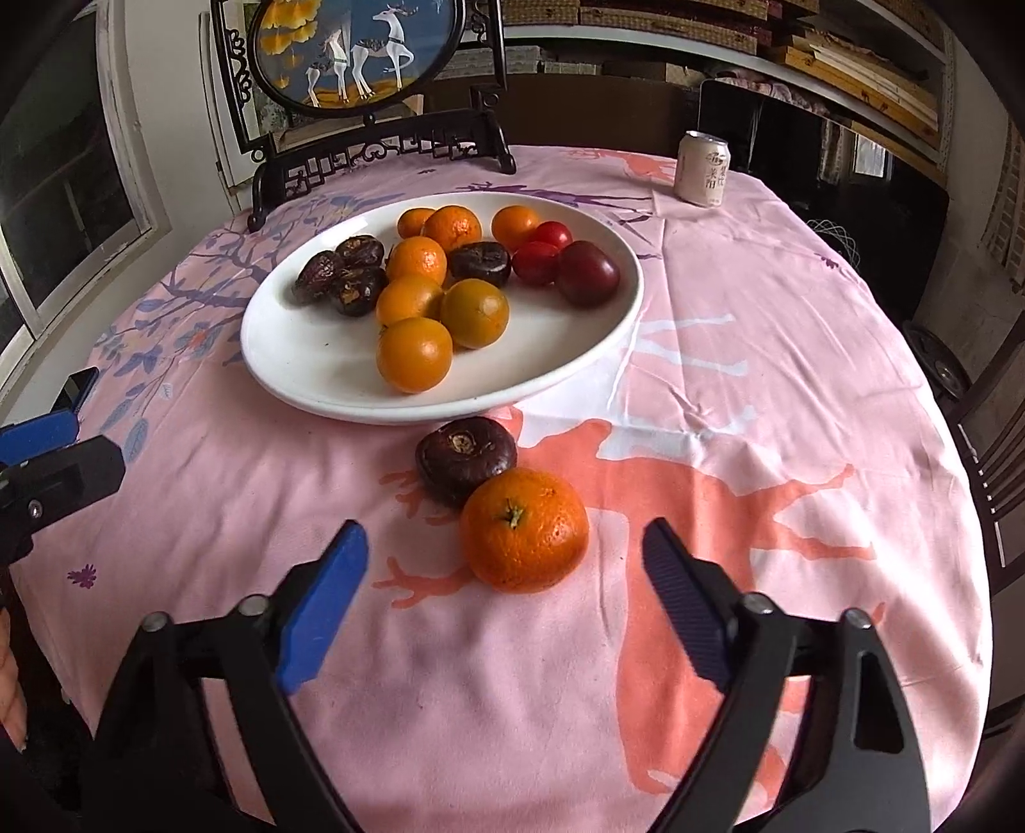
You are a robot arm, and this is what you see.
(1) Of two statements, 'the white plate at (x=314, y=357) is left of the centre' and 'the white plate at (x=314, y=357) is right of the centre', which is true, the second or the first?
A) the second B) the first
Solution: B
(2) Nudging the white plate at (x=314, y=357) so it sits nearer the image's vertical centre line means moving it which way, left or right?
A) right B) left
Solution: A
